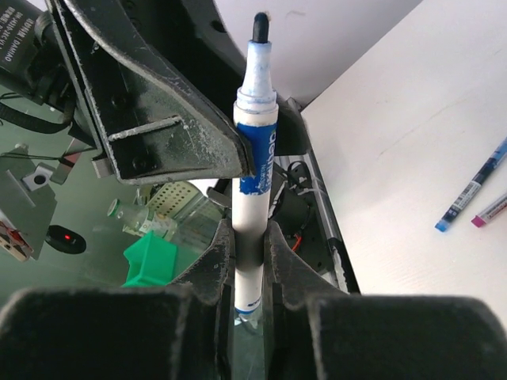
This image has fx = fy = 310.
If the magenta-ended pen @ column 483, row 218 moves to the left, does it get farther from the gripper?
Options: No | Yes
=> No
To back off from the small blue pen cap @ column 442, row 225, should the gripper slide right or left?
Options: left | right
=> left
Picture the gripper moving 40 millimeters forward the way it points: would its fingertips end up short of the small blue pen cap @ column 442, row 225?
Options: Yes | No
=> Yes
